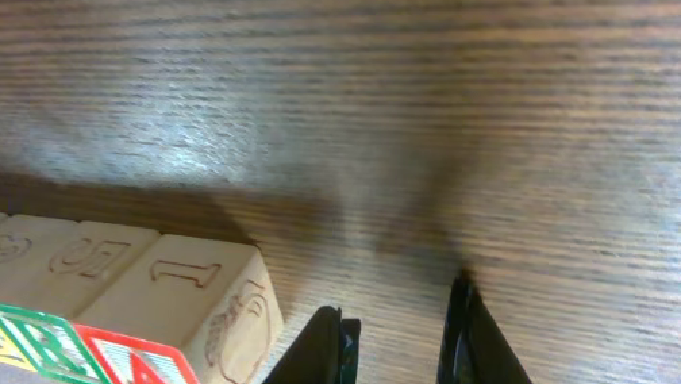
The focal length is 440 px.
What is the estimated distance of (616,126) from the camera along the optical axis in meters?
0.06

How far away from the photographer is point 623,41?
0.06 meters

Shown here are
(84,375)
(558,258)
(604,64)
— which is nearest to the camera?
(604,64)

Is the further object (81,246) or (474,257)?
(81,246)

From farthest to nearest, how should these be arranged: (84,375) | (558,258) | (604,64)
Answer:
(84,375) → (558,258) → (604,64)

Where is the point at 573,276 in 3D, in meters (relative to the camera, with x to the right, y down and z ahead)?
(0.045, 0.016, 0.082)

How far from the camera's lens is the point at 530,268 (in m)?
0.09

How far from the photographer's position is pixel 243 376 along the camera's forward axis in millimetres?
109

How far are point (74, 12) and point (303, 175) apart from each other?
5.7cm

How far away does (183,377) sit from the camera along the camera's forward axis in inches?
3.82

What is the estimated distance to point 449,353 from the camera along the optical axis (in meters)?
0.09

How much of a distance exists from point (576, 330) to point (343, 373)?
0.161 feet

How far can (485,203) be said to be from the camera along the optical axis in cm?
8.0

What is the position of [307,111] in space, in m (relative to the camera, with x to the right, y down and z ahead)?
(-0.006, -0.015, 0.084)

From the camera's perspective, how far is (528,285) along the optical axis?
0.09m

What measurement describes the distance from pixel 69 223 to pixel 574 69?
13.6 centimetres

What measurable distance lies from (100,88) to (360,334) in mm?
85

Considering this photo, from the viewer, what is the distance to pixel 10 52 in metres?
0.10

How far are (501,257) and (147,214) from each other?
0.09 meters

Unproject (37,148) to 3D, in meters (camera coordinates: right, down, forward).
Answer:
(-0.081, -0.012, 0.123)

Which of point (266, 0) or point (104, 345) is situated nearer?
point (266, 0)
